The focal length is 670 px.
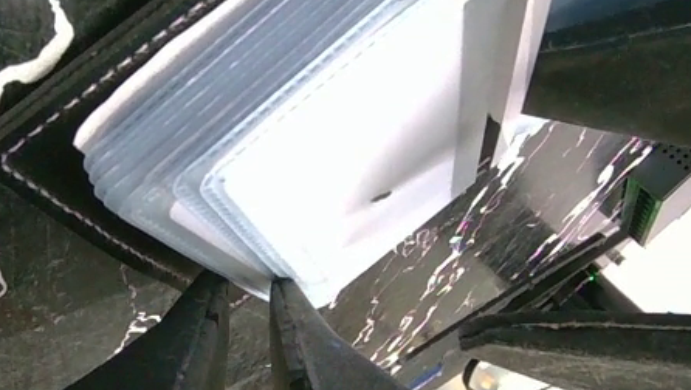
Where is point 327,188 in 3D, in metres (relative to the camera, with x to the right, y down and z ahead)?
(-0.003, -0.001, 0.118)

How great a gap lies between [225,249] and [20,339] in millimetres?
48

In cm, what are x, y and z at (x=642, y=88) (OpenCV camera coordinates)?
(5.7, -2.1, 13.9)

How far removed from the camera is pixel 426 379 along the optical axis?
485 mm

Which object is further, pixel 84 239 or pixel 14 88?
pixel 84 239

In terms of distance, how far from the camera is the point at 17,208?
0.327ft

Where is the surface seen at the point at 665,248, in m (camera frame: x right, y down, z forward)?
(0.371, 0.063, 0.837)

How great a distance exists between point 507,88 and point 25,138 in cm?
9.0

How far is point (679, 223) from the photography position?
2.682 ft

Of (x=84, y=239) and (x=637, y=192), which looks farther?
(x=637, y=192)

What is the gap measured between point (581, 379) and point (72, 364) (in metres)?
0.10

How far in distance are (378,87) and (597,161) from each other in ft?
0.89

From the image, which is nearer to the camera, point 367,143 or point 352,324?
point 367,143

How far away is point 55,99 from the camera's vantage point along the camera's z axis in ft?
0.28

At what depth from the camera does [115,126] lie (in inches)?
3.54

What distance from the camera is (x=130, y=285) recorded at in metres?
0.14

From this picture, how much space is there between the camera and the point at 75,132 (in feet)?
0.29

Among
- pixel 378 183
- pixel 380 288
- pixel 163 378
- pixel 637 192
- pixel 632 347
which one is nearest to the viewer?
pixel 163 378

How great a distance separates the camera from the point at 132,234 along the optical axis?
119 millimetres

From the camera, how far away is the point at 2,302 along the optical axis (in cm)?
11.3

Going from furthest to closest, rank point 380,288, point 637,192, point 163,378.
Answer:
point 637,192 → point 380,288 → point 163,378

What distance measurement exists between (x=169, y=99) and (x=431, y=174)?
0.243 feet
